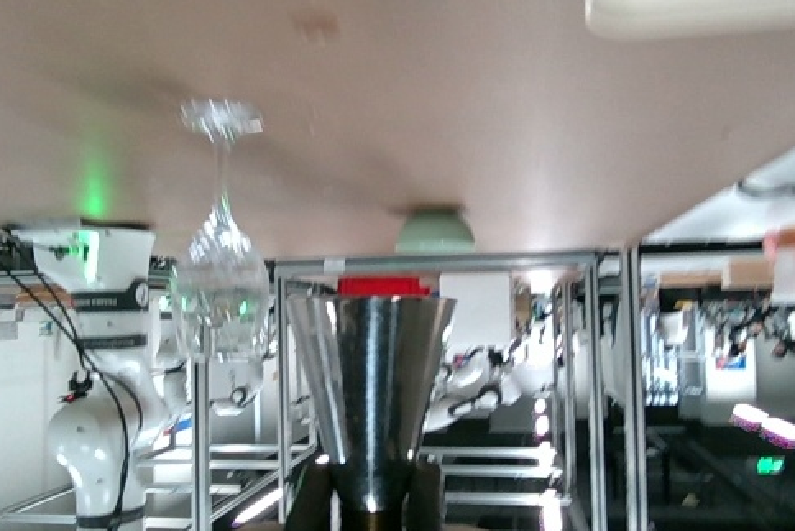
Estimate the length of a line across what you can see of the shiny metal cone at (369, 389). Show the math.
Real size ≈ 4.6 cm
Edge pixels: (367, 510), (371, 298)
Apparent size = √((371 − 367)² + (510 − 298)²) = 212 px
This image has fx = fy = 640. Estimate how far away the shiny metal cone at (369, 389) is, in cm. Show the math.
Distance = focal length × real size ÷ apparent size = 640 × 4.6 ÷ 212 = 13.9 cm
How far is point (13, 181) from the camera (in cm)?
73.8
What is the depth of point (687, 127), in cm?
58.5
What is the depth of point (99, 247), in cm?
105.0
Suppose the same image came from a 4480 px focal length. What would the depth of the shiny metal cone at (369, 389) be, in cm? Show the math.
Distance = focal length × real size ÷ apparent size = 4480 × 4.6 ÷ 212 = 97.2 cm
